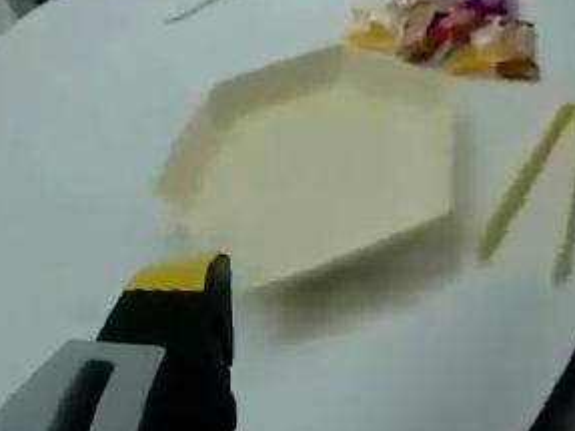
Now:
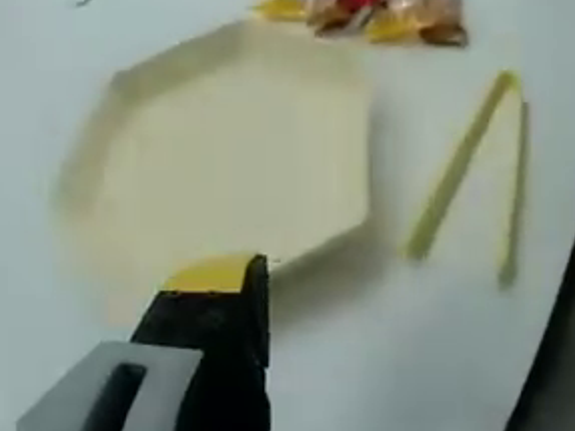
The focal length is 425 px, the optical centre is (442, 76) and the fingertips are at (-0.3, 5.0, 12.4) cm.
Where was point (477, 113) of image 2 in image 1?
[544, 137]
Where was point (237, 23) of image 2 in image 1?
[329, 48]
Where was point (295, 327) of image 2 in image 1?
[360, 318]
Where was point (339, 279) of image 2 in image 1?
[412, 274]
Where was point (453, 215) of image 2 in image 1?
[516, 224]
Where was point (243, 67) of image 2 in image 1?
[337, 88]
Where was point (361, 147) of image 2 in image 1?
[444, 161]
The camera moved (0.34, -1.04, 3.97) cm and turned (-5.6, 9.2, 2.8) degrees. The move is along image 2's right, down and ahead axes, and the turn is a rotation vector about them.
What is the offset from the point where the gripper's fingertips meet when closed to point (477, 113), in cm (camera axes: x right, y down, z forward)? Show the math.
Match in image 1: (544, 137)
Lens distortion: too large to triangulate
Depth ≈ 26.2 cm
Right of the camera = (x − centre x) × depth ÷ focal length = (477 − 442) × 26.2 ÷ 425 = 2.2 cm
Down from the camera = (y − centre y) × depth ÷ focal length = (113 − 76) × 26.2 ÷ 425 = 2.3 cm
From the fingertips = (right, down, depth) − fingertips = (2.2, 2.3, 26.2) − (-0.3, 5.0, 12.4) = (2.5, -2.7, 13.8) cm
Would the fingertips close on that exact spot? no
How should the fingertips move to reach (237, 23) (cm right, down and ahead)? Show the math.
Match in image 1: (329, 48)
Lens distortion: too large to triangulate
Depth ≈ 28.6 cm
Right of the camera ≈ -15.2 cm
Down from the camera ≈ -3.9 cm
From the fingertips = (right, down, depth) − fingertips = (-15.2, -3.9, 28.6) − (-0.3, 5.0, 12.4) = (-14.9, -8.9, 16.2) cm
Would the fingertips close on that exact spot? no
